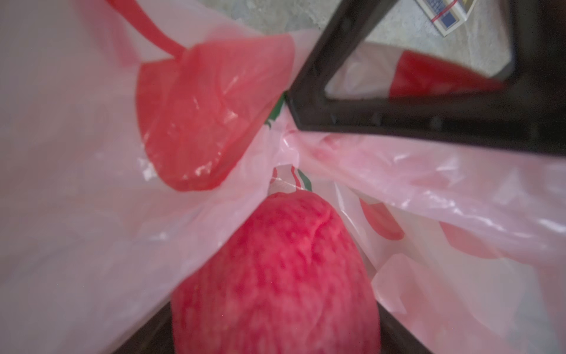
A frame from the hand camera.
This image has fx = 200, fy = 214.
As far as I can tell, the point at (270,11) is 127 mm from the camera.
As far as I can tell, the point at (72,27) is 94 mm from the camera.
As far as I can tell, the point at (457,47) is 182 mm from the camera.
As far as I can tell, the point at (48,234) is 82 mm from the camera.
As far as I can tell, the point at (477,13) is 196 mm from the camera.
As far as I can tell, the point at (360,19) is 49 mm from the camera.
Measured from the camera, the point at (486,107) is 42 mm away.
